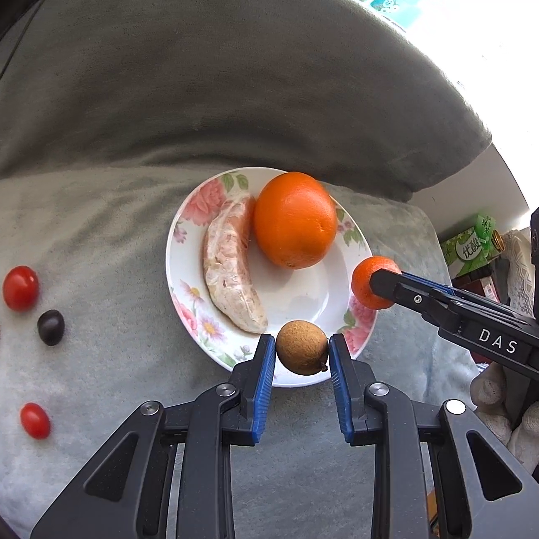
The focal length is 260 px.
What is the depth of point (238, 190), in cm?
20.0
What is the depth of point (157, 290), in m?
0.16
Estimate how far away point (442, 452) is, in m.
0.05
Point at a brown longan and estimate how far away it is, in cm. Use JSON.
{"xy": [301, 353], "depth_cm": 11.2}
